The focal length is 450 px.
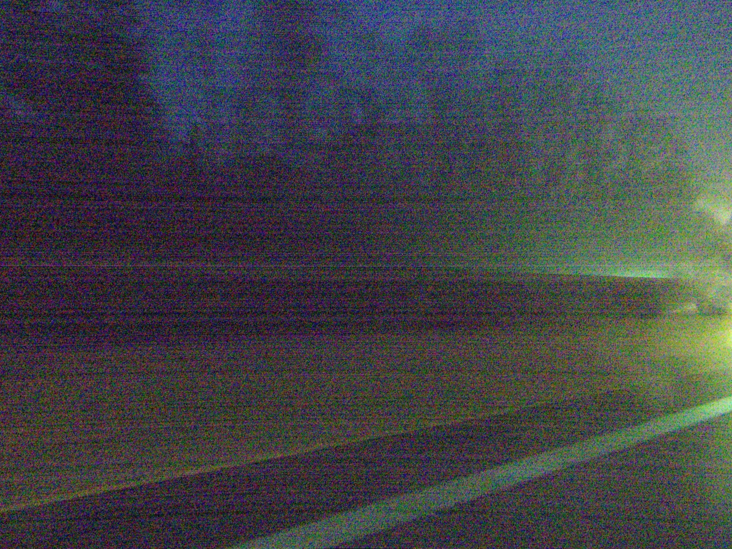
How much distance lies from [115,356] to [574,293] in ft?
24.9

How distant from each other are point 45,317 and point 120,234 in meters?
28.3

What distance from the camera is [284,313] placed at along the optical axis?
191 inches

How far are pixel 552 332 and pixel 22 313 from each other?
585cm

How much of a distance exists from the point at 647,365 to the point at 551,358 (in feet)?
7.39

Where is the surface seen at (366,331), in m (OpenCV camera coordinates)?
(0.00, 0.56, 4.56)

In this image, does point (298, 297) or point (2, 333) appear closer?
point (2, 333)

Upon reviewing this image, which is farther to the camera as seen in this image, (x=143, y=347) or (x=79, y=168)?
(x=79, y=168)

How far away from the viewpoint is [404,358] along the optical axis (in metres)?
4.70

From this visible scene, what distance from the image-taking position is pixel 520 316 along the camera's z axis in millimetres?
6179

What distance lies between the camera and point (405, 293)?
620 cm

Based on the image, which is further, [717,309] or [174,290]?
[717,309]

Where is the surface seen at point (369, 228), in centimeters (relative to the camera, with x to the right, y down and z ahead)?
(31, -412, 4272)

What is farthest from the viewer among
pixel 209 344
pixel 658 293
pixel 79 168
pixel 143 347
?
pixel 79 168

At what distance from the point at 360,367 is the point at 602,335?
4255mm

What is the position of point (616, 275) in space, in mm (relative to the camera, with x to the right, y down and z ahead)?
(5674, 25, 10252)

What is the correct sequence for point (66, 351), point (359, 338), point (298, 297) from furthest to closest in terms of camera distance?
point (298, 297), point (359, 338), point (66, 351)

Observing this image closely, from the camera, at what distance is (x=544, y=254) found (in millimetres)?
55817

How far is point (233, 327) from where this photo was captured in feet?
13.5

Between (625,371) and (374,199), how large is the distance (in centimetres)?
5035

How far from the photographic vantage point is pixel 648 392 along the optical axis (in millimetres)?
6644

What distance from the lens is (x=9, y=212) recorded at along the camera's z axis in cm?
2675

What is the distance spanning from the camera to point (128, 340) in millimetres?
3548
